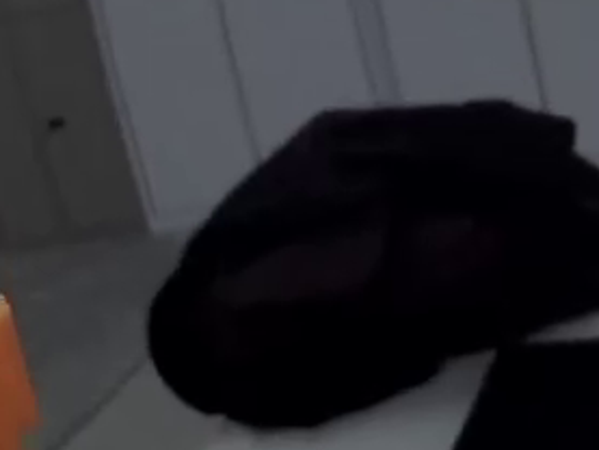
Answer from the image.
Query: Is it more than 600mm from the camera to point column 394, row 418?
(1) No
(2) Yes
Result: (2) Yes
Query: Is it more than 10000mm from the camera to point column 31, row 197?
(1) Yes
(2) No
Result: (2) No
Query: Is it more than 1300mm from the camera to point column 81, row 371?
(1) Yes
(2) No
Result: (1) Yes
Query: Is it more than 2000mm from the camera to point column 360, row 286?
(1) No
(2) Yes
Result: (1) No
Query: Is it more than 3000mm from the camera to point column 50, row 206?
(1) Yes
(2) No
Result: (1) Yes
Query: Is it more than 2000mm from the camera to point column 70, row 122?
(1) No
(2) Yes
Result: (2) Yes
